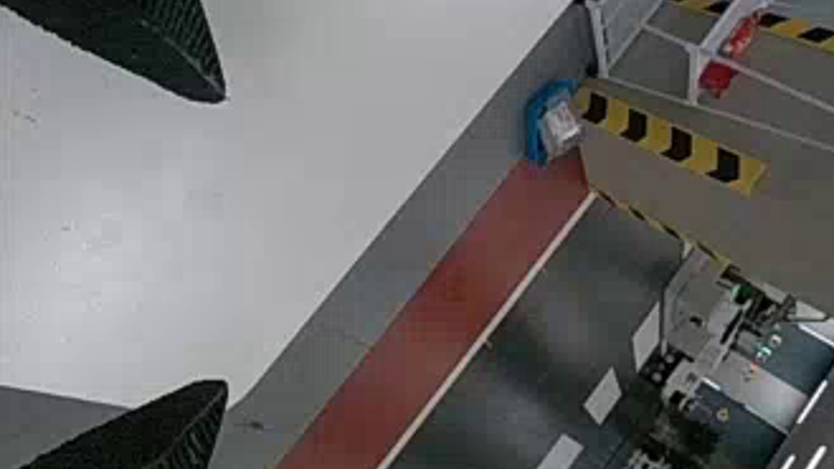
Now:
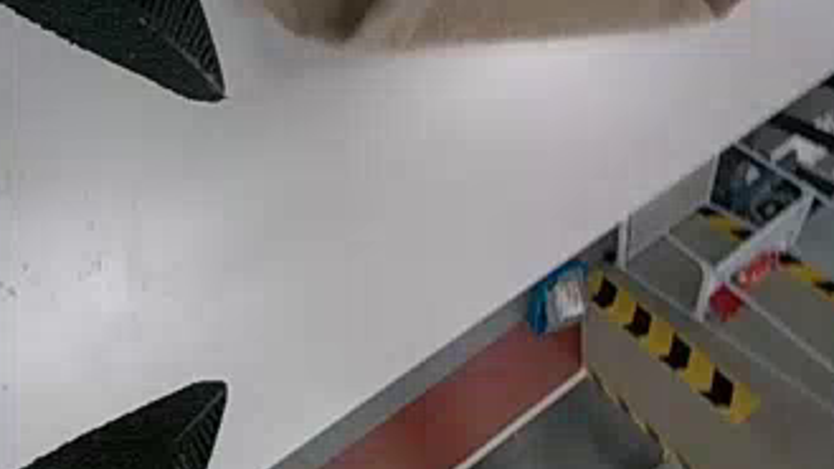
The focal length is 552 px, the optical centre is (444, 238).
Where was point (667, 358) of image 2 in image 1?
[670, 152]
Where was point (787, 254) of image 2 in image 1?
[768, 13]
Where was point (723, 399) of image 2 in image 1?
[731, 173]
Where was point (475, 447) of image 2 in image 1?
[509, 291]
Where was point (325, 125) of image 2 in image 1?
out of view
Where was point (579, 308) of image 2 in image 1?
[573, 129]
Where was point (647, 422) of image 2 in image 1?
[663, 222]
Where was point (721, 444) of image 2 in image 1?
[737, 218]
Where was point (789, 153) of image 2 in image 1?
out of view
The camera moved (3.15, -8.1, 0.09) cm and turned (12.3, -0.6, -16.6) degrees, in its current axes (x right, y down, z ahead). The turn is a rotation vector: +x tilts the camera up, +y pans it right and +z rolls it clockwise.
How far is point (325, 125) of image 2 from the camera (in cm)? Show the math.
Same point in image 1: out of view, so can't triangulate
Estimated depth ≈ 30.9 cm
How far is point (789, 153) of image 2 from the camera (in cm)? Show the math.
Same point in image 1: out of view, so can't triangulate
Estimated depth ≈ 264.2 cm
